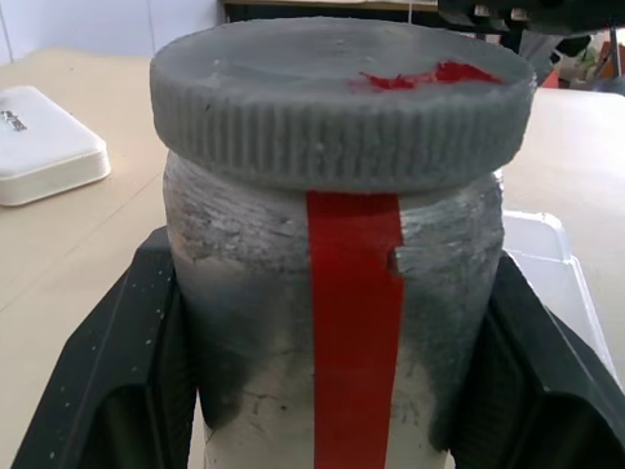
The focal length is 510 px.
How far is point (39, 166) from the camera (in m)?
0.355
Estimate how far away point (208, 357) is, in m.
0.070
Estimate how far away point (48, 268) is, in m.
0.299
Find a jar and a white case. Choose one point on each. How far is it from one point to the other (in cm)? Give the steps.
Jar: at (335, 229), depth ~ 5.5 cm
White case: at (29, 151), depth ~ 37.2 cm
Gap across the image ~ 19.2 cm
Depth gap = 37.2 - 5.5 = 31.7 cm
Distance = sqrt(gap across the image**2 + depth gap**2) = sqrt(19.2**2 + 31.7**2) = 37.1 cm
